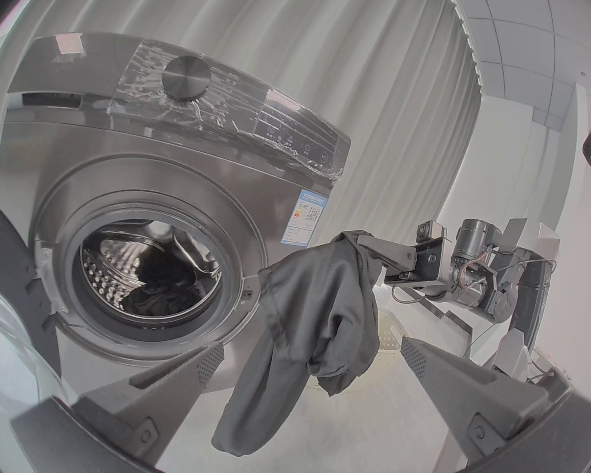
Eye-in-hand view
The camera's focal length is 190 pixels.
Which lies at a shorter distance from the camera: pixel (350, 254) or pixel (156, 196)? Pixel (350, 254).
Quick one: pixel (253, 242) nearer the lens than pixel (370, 249)? Write 1 for yes and 0 for no. 0
Is pixel (166, 339) out past 180 mm from the camera? Write 1 for yes and 0 for no. 1
